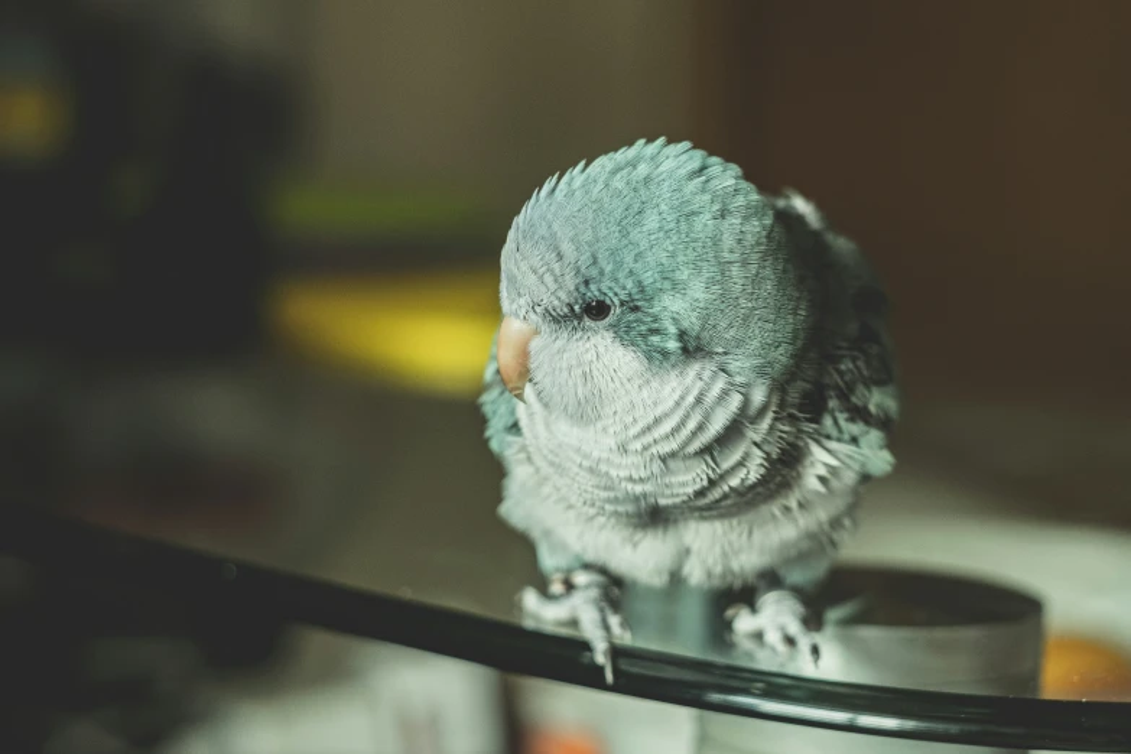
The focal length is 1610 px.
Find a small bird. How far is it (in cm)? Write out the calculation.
Pixel: (683, 390)
Edges: (657, 143), (740, 642)
Apparent span = sqrt((740 - 657)^2 + (642 - 143)^2) = 506 px
Actual span: about 10.8 cm
Depth = focal length * actual span / apparent span = 1610 * 10.8 / 506 = 34.4 cm
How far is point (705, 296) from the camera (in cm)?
32.7
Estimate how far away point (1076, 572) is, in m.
0.450
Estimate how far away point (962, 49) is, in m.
0.467
